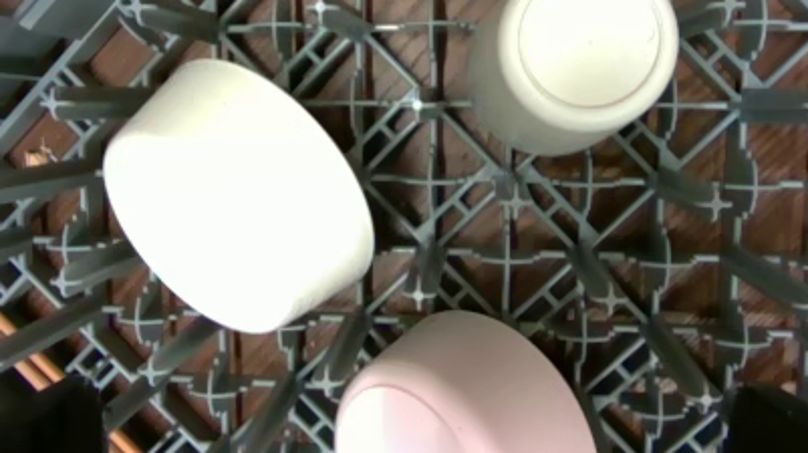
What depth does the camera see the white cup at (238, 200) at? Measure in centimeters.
23.2 centimeters
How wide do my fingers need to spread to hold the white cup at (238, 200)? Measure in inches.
4.0 inches
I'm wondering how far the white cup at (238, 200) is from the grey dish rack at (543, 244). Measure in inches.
6.6 inches
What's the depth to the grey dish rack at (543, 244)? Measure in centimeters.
33.8 centimeters
